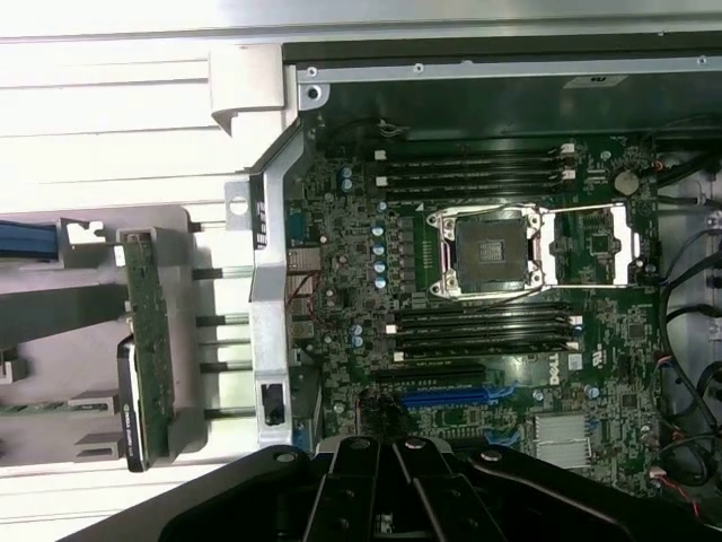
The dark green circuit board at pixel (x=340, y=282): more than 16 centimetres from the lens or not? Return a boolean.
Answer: true
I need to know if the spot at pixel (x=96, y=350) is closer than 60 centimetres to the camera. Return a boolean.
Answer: true
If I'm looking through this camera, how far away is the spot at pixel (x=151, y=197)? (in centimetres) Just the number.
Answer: 36.8
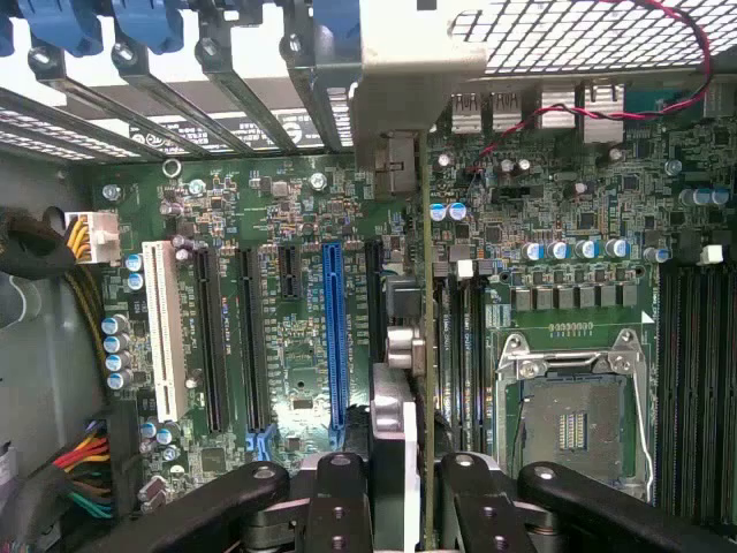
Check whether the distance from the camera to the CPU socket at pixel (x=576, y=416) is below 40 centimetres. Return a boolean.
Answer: true
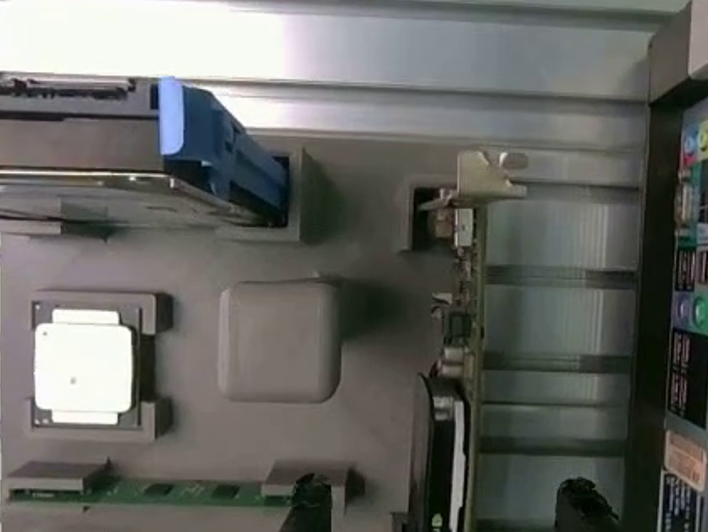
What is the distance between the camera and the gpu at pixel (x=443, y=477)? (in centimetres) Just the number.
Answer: 22.2
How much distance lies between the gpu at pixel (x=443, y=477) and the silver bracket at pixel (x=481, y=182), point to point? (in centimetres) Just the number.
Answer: 10.4
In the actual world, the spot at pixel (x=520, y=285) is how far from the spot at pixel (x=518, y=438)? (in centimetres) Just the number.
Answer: 7.2
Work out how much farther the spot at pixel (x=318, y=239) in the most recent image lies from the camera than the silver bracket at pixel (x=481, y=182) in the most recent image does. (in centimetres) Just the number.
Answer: 12.4
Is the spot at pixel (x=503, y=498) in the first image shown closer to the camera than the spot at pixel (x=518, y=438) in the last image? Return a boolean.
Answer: true
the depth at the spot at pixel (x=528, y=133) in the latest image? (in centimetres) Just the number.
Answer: 30.0
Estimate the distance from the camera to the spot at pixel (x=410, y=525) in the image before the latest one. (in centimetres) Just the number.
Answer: 11.2
